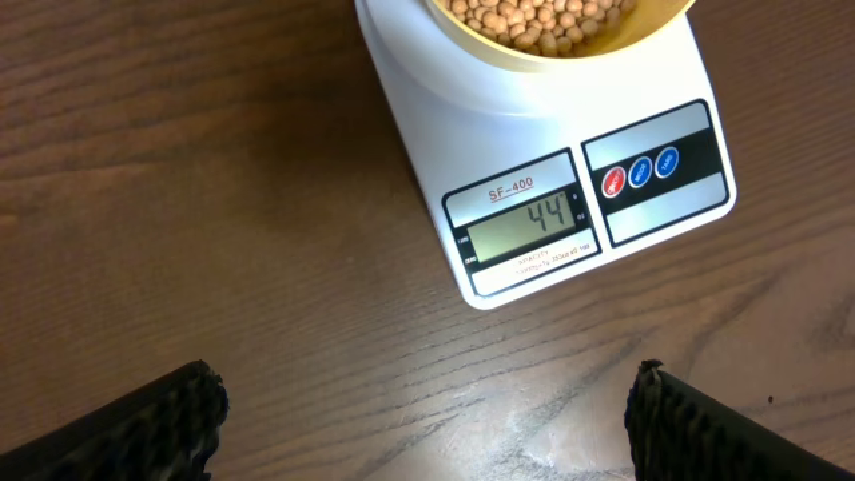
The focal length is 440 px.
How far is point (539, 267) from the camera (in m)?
0.216
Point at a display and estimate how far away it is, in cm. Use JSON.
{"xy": [536, 221], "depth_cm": 21.2}
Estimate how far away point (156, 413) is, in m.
0.076
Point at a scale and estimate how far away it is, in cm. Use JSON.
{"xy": [571, 161], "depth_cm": 21.0}
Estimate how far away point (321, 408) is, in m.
0.228
